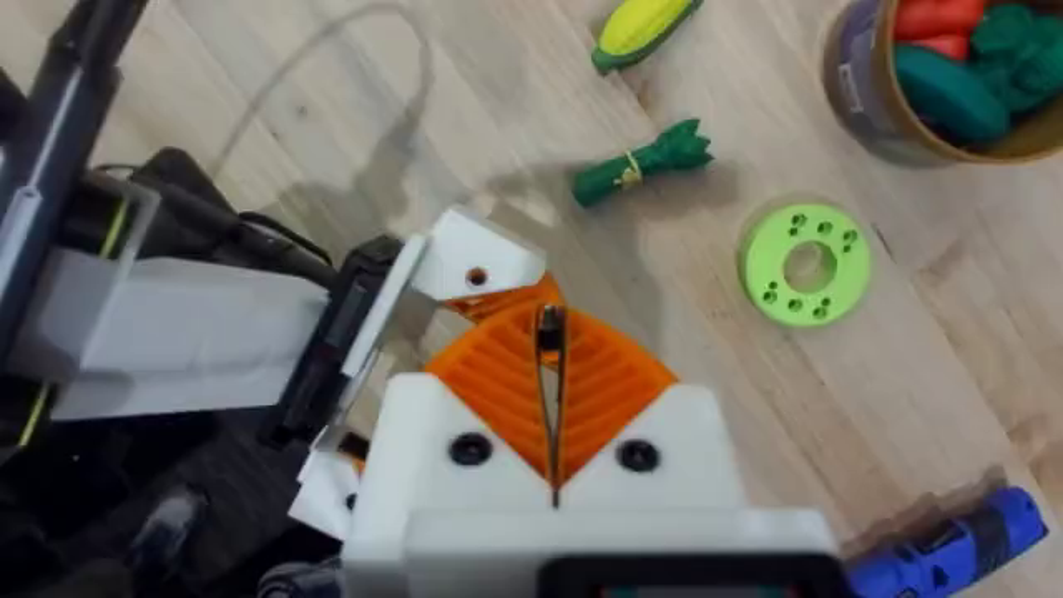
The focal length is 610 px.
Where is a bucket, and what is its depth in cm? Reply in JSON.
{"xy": [866, 93], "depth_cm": 36.8}
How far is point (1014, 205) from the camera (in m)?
0.439
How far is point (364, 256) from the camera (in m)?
0.263
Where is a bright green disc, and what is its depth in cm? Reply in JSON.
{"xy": [806, 293], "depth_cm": 43.5}
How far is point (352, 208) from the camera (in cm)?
45.1
